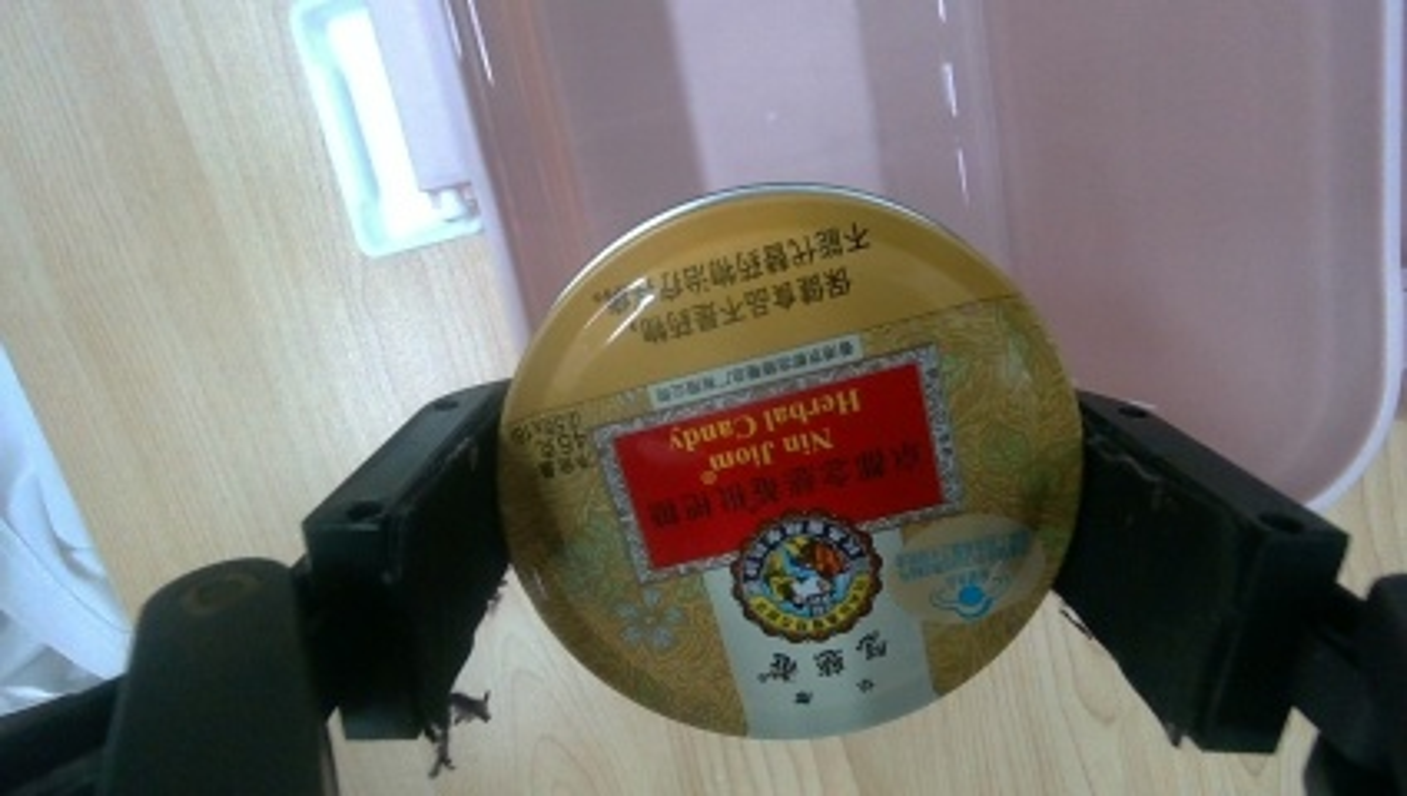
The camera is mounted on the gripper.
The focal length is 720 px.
**Question:** check: width of the round candy tin < 10 centimetres?
A: Yes
B: No
**Answer:** A

**Question:** distance camera the round candy tin
A: 8.1 centimetres
B: 5.1 centimetres
C: 3.3 centimetres
**Answer:** A

